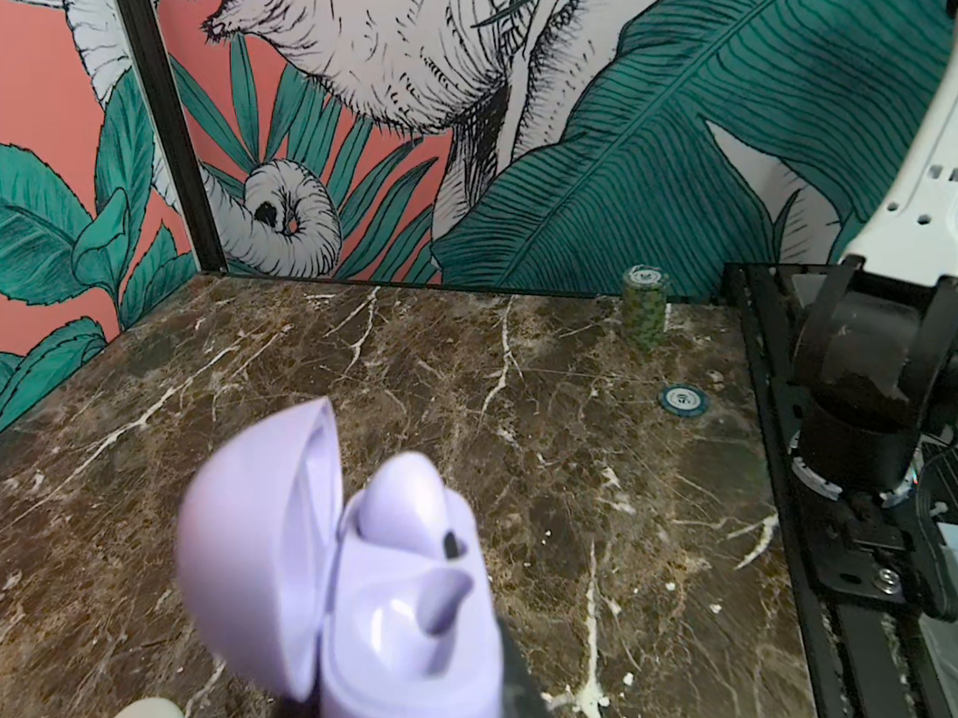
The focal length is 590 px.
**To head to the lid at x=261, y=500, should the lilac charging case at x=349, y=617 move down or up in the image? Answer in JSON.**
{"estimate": "up"}

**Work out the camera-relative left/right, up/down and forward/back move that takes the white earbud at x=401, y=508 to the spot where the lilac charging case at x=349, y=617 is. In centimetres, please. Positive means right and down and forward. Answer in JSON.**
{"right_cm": -0.6, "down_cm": 0.7, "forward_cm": -1.4}

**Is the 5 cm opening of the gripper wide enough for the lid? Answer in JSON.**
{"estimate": true}

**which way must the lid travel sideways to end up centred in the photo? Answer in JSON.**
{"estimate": "right"}

